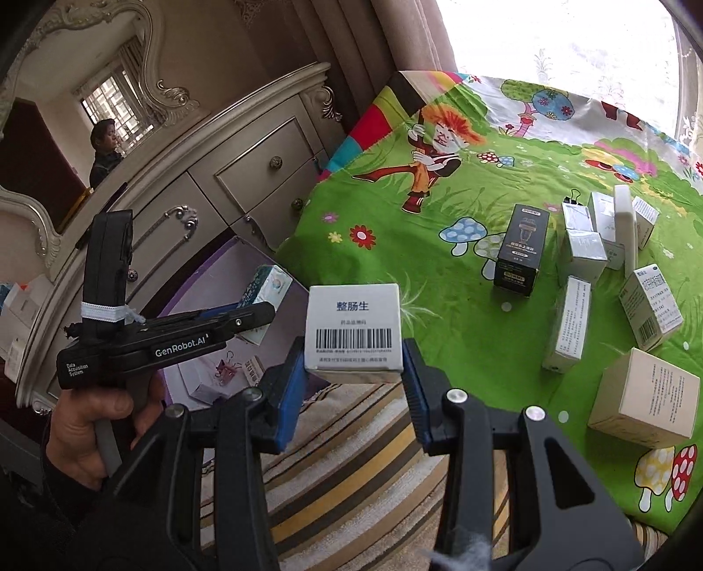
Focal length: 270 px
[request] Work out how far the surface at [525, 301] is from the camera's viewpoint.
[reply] I'd estimate 209 mm.
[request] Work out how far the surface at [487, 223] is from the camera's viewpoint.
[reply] I'd estimate 281 mm.
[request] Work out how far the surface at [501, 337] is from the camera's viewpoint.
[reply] I'd estimate 199 mm.
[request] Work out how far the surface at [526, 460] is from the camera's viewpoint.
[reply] I'd estimate 47 mm.
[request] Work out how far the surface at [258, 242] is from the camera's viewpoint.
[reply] I'd estimate 549 mm.
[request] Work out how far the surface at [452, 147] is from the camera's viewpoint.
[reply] I'd estimate 406 mm.
